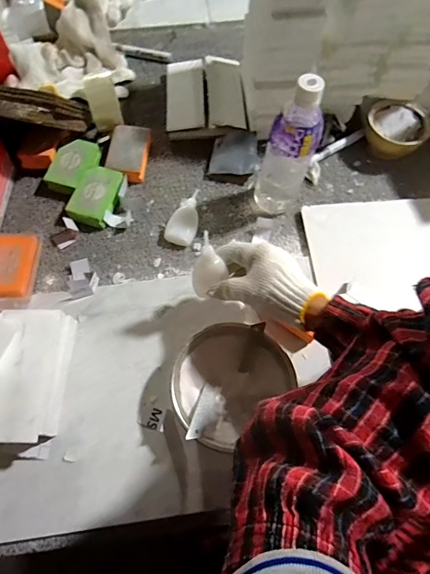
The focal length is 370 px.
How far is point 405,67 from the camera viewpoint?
0.595m

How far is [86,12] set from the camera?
676 mm

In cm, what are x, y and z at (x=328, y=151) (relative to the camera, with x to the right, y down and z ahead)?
(19.2, -22.9, 64.3)

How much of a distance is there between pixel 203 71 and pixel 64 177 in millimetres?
335

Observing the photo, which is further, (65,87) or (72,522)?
(65,87)

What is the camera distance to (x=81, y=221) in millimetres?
563

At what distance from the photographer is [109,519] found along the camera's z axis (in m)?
0.419

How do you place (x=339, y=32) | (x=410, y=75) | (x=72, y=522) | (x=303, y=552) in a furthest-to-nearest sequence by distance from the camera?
(x=410, y=75) → (x=339, y=32) → (x=72, y=522) → (x=303, y=552)

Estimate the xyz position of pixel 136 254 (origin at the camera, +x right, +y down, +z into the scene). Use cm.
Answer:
(-12.2, -5.0, 56.5)

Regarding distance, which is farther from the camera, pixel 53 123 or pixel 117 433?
pixel 53 123

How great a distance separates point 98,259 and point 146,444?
0.276m

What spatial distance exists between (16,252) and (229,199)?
1.099 ft

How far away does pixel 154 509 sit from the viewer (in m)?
0.426

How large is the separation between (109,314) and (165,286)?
0.288 ft

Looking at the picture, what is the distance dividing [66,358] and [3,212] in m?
0.279

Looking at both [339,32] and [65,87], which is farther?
[65,87]

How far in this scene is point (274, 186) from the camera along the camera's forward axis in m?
0.577

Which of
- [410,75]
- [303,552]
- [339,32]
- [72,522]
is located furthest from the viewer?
[410,75]

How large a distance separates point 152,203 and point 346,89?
358mm

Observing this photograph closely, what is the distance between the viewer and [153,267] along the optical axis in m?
0.557

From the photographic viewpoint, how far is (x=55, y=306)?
506mm

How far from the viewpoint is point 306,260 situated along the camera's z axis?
56.3 centimetres

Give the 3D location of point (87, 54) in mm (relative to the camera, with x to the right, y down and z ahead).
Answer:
(-242, -437, 695)
